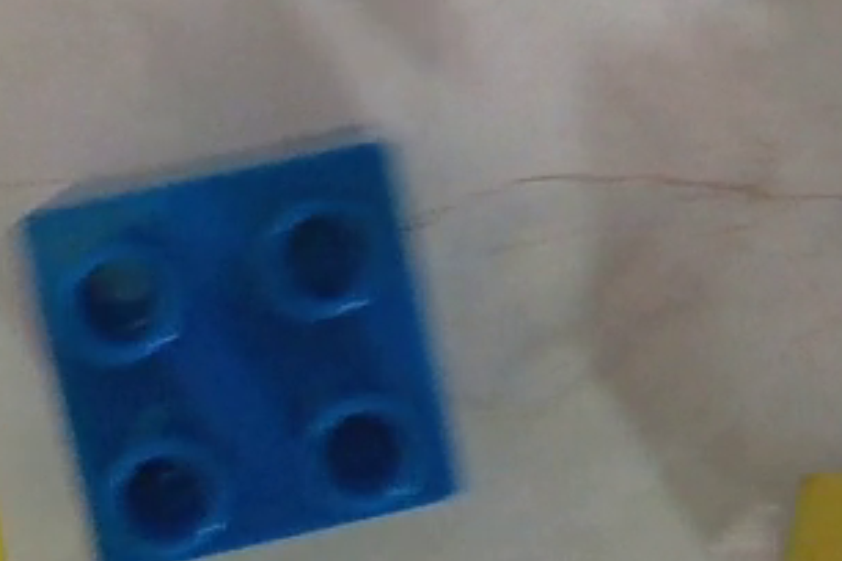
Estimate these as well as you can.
Relative to the camera, the blue square brick sits at a depth of 9.2 cm.
To grasp the blue square brick, the gripper must open about 3.1 cm.
